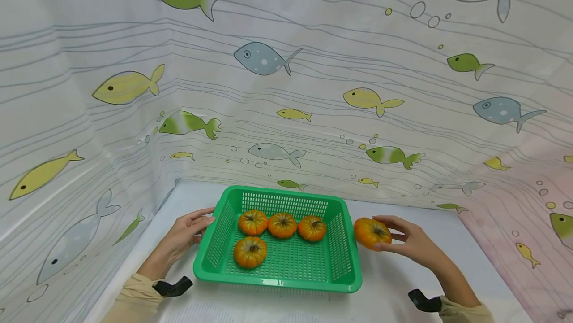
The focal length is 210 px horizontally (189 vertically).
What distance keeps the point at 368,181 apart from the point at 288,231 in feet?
1.031

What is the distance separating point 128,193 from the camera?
0.447m

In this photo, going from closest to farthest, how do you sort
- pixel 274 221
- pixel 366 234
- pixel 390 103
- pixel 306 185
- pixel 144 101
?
1. pixel 144 101
2. pixel 366 234
3. pixel 390 103
4. pixel 274 221
5. pixel 306 185

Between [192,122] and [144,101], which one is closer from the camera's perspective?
[144,101]

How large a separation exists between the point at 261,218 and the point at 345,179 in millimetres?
300

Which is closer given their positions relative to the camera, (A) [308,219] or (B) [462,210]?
(A) [308,219]

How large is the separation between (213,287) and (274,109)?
0.482 m

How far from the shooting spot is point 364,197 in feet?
2.427

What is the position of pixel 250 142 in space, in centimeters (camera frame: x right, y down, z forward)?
(-11.6, -6.2, 60.0)

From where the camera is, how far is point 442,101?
51.4 centimetres

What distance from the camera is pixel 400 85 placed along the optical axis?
0.491m

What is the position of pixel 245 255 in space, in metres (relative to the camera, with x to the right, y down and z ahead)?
(-0.106, 0.241, 0.487)

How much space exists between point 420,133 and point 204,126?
57.6cm

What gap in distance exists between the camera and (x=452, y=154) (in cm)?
59.1

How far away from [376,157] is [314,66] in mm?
336

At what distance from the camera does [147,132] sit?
421 mm

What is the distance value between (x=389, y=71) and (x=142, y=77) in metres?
0.488

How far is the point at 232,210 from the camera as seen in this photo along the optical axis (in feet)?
1.947

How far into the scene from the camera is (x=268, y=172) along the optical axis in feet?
2.215

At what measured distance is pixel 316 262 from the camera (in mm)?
551

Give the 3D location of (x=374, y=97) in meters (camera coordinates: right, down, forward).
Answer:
(0.203, -0.173, 0.511)

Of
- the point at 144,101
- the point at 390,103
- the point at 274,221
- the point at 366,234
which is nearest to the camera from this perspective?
the point at 144,101

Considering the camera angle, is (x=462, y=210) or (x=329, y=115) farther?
(x=462, y=210)
